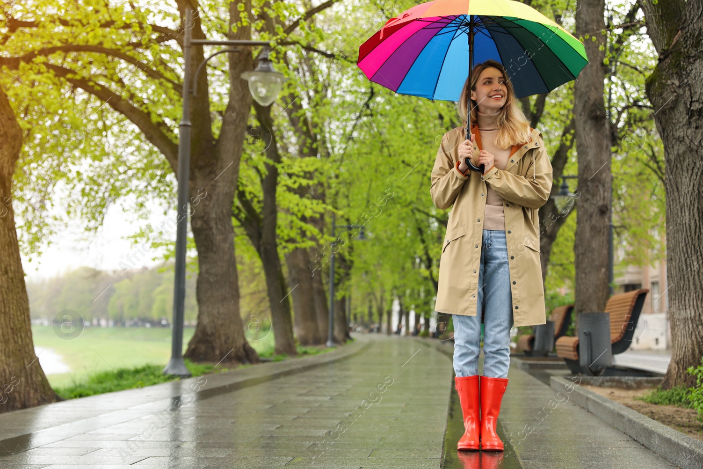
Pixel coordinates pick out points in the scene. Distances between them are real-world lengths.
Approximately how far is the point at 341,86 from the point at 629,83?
825cm

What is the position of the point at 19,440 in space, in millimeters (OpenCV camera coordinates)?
(-2311, 1433, 4929)

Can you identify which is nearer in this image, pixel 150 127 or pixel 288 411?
pixel 288 411

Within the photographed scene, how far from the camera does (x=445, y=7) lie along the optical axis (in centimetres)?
418

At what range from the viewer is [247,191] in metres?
19.7

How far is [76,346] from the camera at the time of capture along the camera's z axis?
94.6 feet

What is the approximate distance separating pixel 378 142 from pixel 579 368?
13840 millimetres

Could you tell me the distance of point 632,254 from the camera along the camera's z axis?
3076 cm

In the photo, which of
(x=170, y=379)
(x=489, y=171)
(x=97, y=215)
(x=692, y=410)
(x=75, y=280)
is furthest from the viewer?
(x=75, y=280)

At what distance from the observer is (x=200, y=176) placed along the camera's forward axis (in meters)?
12.8

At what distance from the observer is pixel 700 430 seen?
4.99 meters

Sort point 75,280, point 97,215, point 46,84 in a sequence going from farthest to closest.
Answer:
1. point 75,280
2. point 97,215
3. point 46,84

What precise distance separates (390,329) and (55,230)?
56.6m

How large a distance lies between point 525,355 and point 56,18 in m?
12.0

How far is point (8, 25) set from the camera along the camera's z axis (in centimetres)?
1079

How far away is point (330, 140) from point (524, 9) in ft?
68.9

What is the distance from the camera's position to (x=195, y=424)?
5.86 metres

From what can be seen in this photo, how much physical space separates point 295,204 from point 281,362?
6769mm

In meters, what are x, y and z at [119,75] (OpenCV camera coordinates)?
(-4.87, -3.35, 14.84)

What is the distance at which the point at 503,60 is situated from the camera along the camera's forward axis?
4920 mm

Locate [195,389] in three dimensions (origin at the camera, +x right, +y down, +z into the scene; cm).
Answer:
(-184, 183, 835)

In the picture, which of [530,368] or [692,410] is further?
[530,368]

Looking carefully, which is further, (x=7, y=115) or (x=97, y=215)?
(x=97, y=215)
